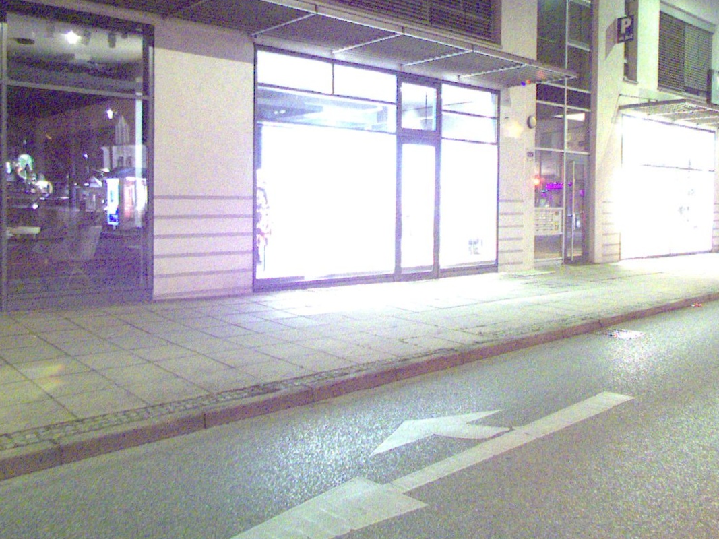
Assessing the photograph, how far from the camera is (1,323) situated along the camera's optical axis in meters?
6.56

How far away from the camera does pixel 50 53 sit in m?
9.81

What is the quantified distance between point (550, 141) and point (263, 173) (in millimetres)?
9693

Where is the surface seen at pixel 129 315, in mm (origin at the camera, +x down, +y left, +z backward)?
(510, 2624, -7443)

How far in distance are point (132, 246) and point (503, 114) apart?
791cm

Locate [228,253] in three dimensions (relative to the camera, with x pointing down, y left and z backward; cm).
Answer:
(-21, 186, -929)

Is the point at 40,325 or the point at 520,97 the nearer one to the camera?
the point at 40,325

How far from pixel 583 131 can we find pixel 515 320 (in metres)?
9.90

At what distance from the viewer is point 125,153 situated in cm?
1106

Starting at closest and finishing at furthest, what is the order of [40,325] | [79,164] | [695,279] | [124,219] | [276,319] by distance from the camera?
[40,325] → [276,319] → [124,219] → [79,164] → [695,279]

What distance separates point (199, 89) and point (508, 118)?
7190 millimetres

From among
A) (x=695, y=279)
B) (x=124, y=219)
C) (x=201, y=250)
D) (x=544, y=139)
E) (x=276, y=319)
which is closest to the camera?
(x=276, y=319)

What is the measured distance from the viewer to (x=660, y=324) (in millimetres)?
9099

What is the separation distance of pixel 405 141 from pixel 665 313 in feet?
15.5

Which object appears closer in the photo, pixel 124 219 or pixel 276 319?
pixel 276 319

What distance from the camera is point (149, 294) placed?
8.50 m

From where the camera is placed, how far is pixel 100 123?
11842 millimetres

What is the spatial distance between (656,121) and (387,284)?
13408 millimetres

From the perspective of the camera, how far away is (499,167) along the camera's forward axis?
1363cm

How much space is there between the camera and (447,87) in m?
12.8

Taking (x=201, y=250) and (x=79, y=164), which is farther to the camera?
(x=79, y=164)

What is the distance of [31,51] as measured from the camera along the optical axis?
9690 millimetres

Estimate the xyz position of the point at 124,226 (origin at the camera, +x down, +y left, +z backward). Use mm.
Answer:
(-698, 4067, -11204)
